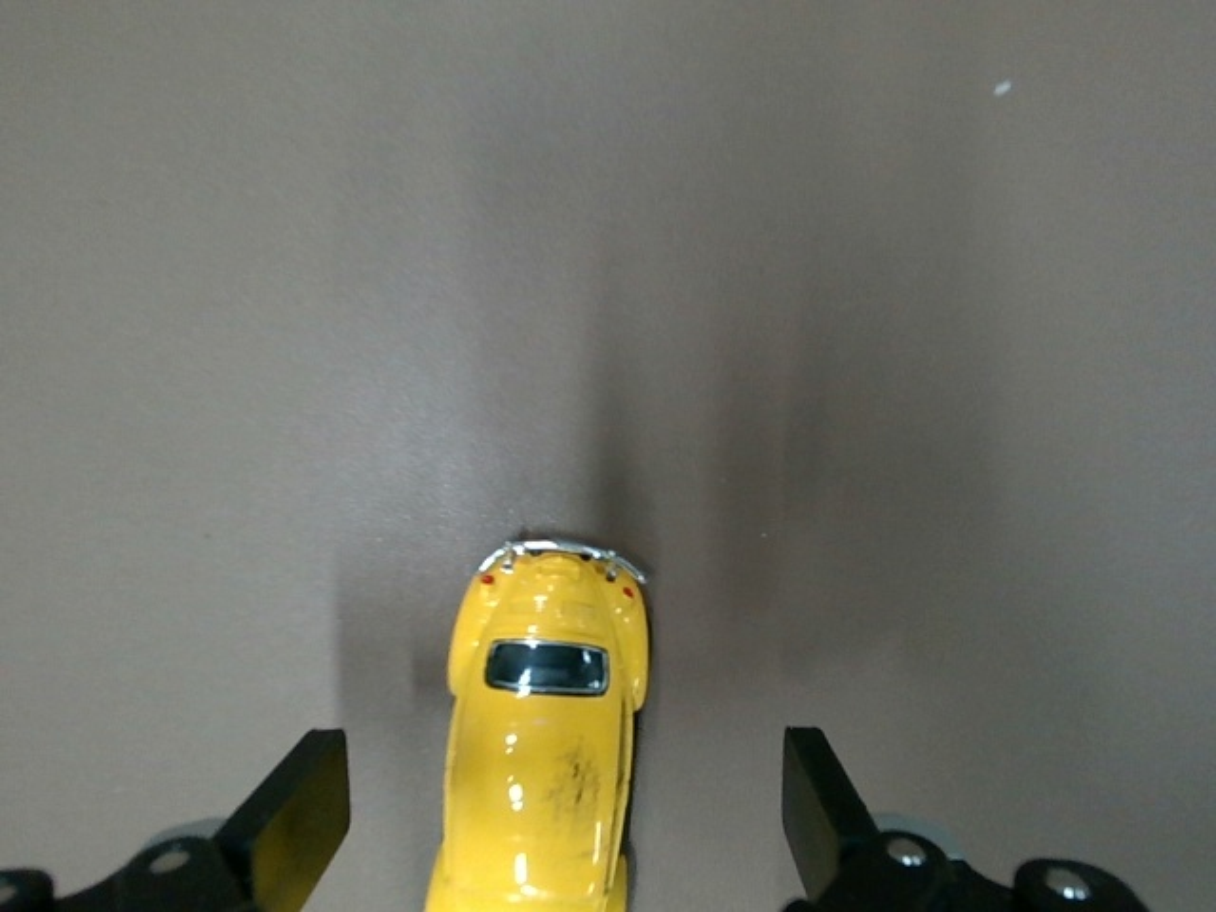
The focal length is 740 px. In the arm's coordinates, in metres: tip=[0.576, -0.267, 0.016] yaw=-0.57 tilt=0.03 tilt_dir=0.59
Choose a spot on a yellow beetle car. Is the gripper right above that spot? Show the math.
Yellow beetle car: pixel (551, 641)
Going straight down, the gripper lands at: (567, 742)
Error right in the picture ≈ -0.002 m
Error up in the picture ≈ 0.026 m
Picture right, in the arm's axes = (cos(yaw), sin(yaw)) = (cos(-0.57), sin(-0.57)) = (0.842, -0.540)
Picture up, in the arm's axes = (-sin(yaw), cos(yaw)) = (0.540, 0.842)
Move = error right × picture right + error up × picture up = -0.002 × (0.842, -0.540) + 0.026 × (0.540, 0.842) = (0.012, 0.023) m
Goal = tip + move = (0.576, -0.267) + (0.012, 0.023) = (0.588, -0.244) m
Length of the move = √(0.012² + 0.023²) = 0.026 m
Lined up (within 0.02 m)? 0.026 ≥ 0.02, so no
